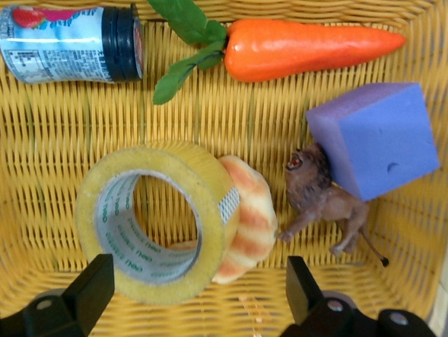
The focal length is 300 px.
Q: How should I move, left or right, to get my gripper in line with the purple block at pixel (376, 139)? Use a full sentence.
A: With the gripper as reference, the purple block at pixel (376, 139) sits to the right.
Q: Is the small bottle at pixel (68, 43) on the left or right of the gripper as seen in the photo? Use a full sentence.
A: Compared with the jaws, the small bottle at pixel (68, 43) is off to the left.
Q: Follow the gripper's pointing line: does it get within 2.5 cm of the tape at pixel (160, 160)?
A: No
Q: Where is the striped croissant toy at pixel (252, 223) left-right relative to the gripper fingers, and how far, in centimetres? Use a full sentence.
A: To line the gripper up with the striped croissant toy at pixel (252, 223), it needs to move 3.5 cm to the right.
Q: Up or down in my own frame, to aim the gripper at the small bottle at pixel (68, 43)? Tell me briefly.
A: It's up.
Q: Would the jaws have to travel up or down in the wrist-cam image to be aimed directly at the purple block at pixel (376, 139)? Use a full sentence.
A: To point straight at the purple block at pixel (376, 139), the robot's hand shifts in its camera picture up.
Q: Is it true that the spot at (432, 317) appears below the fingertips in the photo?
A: Yes.
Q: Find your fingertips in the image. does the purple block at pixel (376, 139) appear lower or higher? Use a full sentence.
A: The purple block at pixel (376, 139) is higher in the image.
